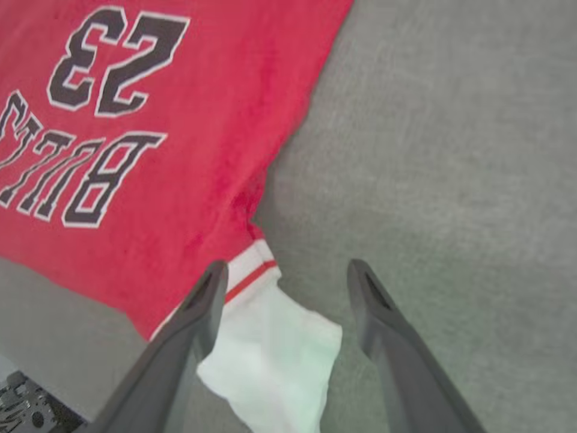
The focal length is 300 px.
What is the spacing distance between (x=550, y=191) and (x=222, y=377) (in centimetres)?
17.8

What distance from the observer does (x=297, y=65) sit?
173 millimetres

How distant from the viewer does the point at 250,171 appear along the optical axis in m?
0.169

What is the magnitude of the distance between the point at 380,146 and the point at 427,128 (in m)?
0.025

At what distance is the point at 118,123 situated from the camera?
0.647ft

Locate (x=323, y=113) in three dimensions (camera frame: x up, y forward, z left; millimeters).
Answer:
(57, 168, -20)

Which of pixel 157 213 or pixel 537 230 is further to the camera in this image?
pixel 157 213

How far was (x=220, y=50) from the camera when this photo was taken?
181mm

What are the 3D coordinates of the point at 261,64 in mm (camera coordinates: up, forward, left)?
(89, 174, 16)

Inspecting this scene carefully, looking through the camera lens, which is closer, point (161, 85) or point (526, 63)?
point (526, 63)

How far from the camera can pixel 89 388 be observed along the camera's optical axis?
0.198 metres

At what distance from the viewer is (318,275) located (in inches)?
6.38

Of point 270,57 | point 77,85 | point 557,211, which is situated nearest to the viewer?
point 557,211

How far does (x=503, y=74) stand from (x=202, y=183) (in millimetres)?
171

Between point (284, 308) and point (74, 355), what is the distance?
16.9 cm

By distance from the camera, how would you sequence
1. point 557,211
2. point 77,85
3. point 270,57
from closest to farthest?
point 557,211
point 270,57
point 77,85

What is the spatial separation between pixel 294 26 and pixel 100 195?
0.526 ft

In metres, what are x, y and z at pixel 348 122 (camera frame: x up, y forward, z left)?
(0.051, 0.165, -0.033)

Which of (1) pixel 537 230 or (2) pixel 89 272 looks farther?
(2) pixel 89 272

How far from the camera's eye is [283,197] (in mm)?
168

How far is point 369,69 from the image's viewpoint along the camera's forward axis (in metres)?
0.166

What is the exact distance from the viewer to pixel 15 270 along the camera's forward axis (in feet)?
0.721

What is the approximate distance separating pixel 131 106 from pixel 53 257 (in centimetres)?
11.7
